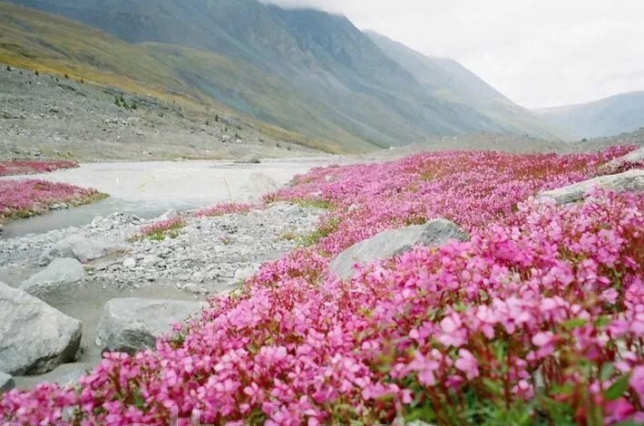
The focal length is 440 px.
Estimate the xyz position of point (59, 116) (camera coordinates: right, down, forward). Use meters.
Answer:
(-41.85, -15.35, 70.86)

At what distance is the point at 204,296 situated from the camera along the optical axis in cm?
1032

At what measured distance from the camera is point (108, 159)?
189 ft

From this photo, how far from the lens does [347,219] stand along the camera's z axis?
15045 mm

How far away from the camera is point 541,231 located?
4.85 meters

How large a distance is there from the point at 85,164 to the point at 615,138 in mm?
55345

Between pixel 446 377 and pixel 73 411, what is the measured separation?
3.08 m

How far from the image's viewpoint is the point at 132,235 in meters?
17.7

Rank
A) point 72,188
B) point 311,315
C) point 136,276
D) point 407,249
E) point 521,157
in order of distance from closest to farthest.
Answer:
point 311,315, point 407,249, point 136,276, point 521,157, point 72,188

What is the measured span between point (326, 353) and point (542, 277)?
1839 millimetres

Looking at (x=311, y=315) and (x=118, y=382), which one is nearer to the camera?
(x=118, y=382)

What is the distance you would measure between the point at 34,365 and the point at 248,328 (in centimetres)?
429

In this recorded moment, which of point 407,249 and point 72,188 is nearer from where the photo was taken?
point 407,249

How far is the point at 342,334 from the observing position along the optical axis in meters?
3.80

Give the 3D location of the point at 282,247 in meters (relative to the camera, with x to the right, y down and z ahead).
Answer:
(-1.30, 1.16, 14.53)

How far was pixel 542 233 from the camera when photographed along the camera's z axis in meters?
4.69

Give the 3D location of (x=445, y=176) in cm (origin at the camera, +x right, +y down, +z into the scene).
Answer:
(541, -159, 1933)

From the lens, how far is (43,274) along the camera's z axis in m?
11.3

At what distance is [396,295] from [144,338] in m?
4.79

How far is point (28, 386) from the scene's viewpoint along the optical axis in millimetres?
5982

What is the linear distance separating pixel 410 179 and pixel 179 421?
19.4m

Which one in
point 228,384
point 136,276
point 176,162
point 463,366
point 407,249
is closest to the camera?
point 463,366

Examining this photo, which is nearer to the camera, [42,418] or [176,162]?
[42,418]
